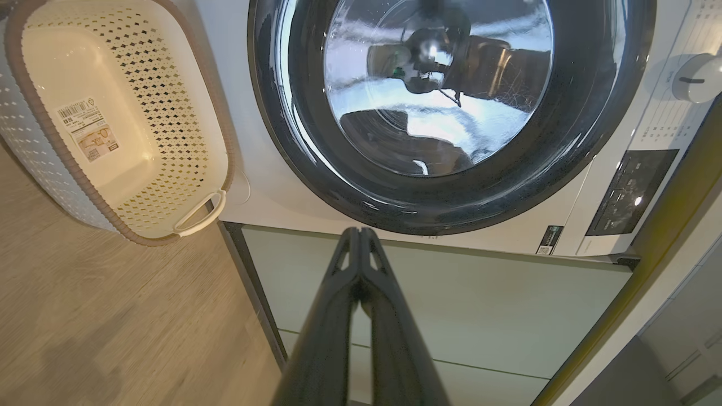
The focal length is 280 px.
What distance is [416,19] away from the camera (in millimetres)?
370

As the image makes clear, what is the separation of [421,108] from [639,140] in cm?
30.2

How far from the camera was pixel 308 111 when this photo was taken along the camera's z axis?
0.438 meters

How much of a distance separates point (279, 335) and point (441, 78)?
897 mm

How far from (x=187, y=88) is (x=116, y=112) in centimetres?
11.9

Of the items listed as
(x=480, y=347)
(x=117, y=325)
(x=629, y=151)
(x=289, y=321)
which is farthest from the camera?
(x=289, y=321)

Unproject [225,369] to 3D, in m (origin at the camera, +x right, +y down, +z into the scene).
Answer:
(-0.375, 0.479, 0.757)

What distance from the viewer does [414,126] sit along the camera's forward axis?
44.1cm

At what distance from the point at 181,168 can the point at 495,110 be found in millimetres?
539

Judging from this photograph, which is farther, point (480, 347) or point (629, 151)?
point (480, 347)

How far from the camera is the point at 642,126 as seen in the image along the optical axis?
0.348 m

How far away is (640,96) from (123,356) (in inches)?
35.07

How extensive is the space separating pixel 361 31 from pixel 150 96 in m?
0.365

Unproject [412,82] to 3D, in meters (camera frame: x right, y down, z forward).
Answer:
(0.080, -0.175, 0.412)

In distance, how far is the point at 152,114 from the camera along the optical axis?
18.24 inches

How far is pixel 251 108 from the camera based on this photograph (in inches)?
18.54

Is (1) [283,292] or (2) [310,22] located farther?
(1) [283,292]

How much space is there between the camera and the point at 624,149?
368mm

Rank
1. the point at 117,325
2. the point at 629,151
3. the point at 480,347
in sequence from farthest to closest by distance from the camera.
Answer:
1. the point at 480,347
2. the point at 117,325
3. the point at 629,151

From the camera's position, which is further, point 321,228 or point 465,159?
point 321,228

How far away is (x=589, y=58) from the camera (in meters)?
0.321

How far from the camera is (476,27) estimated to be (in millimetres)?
356

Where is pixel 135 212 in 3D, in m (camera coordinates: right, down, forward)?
(-0.353, 0.023, 0.425)
